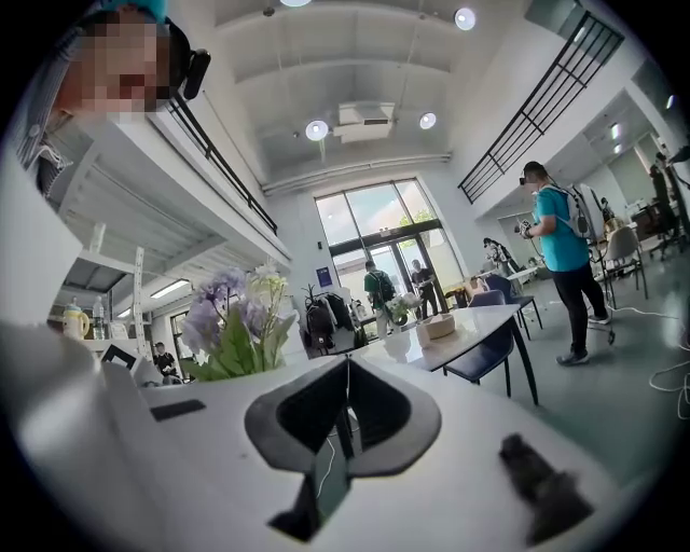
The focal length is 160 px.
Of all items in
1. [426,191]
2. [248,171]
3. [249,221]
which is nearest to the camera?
[249,221]

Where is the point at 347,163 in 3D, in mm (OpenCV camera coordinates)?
(3, -3324, 4325)

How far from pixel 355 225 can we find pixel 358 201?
0.931 meters

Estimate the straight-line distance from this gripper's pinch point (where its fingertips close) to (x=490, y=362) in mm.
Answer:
1239

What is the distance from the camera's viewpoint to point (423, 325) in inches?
31.28

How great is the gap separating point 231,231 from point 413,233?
4562 mm

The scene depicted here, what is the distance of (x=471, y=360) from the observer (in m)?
0.898

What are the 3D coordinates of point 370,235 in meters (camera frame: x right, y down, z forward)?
(0.654, -1.118, 4.587)

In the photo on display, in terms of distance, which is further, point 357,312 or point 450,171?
point 450,171

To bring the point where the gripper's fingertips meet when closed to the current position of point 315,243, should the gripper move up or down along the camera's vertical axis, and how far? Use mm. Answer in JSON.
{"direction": "up", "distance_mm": 892}

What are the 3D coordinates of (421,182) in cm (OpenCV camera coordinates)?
(257.8, -322.4, 500.8)

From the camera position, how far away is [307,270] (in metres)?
4.092

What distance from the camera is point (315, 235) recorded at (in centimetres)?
432.7

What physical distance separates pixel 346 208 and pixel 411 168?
9.243 ft

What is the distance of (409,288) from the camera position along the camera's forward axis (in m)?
4.356

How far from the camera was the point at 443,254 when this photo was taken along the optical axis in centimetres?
458.7

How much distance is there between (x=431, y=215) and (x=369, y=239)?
8.024 feet

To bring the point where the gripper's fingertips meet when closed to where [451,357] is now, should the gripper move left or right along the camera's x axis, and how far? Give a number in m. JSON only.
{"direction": "right", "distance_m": 0.438}

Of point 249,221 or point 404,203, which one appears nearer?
point 249,221

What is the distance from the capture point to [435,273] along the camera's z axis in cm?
443.2

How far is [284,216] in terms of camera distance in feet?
14.413

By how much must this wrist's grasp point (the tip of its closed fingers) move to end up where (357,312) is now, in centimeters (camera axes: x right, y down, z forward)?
(22.6, 78.9, 345.9)

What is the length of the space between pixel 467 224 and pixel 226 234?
6.305 metres

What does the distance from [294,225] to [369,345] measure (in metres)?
4.045

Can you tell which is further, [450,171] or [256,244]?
[450,171]

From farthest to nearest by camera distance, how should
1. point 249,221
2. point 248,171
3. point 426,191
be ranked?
point 426,191 → point 248,171 → point 249,221

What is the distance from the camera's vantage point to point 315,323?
10.157 feet
